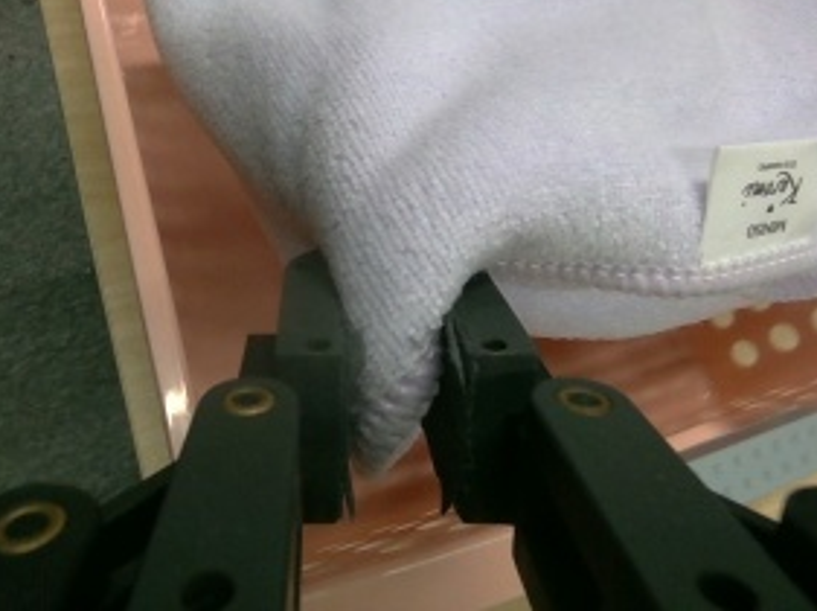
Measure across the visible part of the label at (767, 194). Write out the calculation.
True size ≈ 2.2 cm
Edges: (767, 144), (767, 251)
Size in the image = 251 - 144 = 107 px
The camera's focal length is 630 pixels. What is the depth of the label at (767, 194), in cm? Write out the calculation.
Depth = focal length × true size / size in the image = 630 × 2.2 / 107 = 13.0 cm
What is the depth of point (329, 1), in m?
0.116
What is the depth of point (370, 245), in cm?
9.1
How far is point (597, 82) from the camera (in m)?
0.112
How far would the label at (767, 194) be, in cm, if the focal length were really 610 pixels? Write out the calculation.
Depth = focal length × true size / size in the image = 610 × 2.2 / 107 = 12.5 cm
